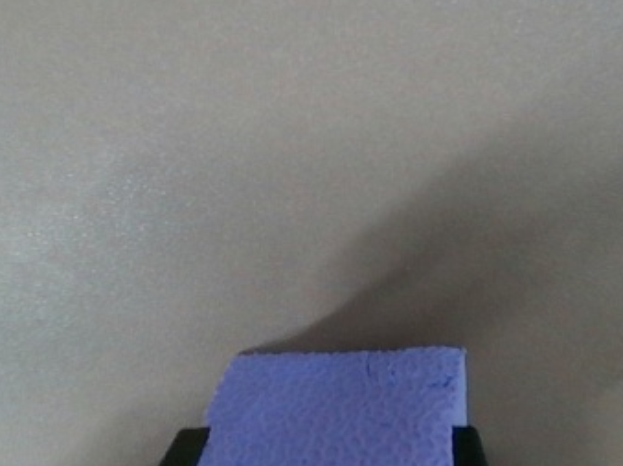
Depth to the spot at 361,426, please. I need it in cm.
~14.8 centimeters
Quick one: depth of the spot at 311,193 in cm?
~17.4 centimeters
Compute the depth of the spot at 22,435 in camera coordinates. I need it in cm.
~21.0 centimeters
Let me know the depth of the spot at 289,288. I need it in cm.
~18.2 centimeters
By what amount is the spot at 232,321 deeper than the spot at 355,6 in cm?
~2.8 centimeters
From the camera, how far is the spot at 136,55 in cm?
~17.3 centimeters
